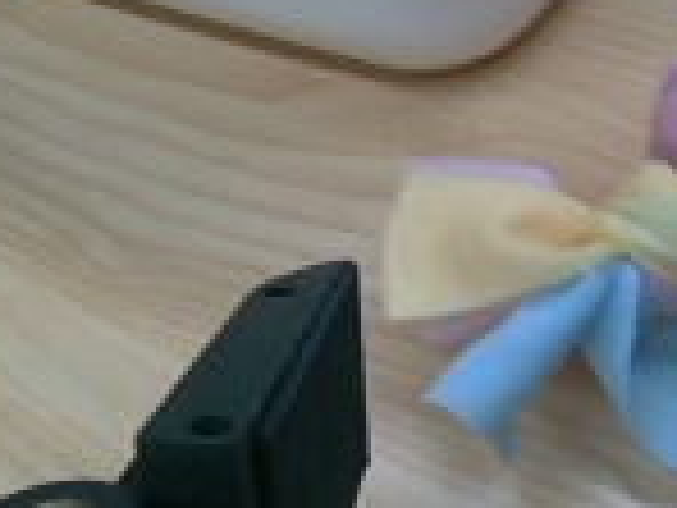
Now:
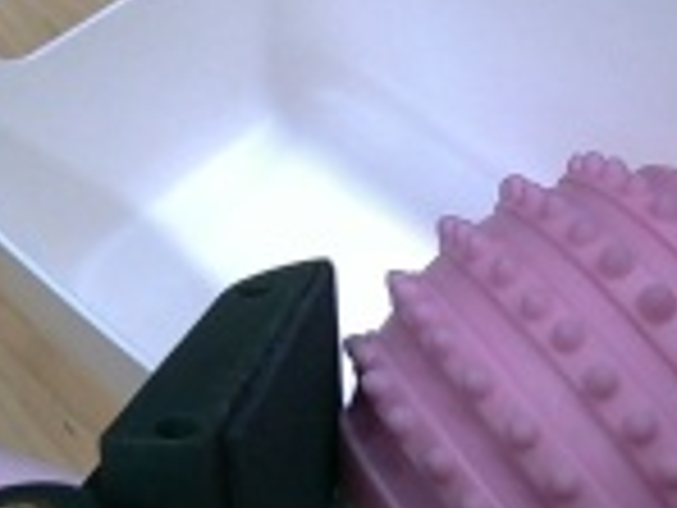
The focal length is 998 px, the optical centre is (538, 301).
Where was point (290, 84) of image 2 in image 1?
out of view
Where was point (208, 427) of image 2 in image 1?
on the gripper
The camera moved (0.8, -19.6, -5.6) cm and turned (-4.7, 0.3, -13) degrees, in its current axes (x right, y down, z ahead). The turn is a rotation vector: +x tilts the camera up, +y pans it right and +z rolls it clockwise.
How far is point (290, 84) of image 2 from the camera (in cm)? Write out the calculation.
Same point in image 1: out of view, so can't triangulate
Depth by eye: about 41.1 cm
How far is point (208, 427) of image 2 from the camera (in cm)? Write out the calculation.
Same point in image 1: it moves with the camera, so can't triangulate
Depth by eye: about 7.0 cm
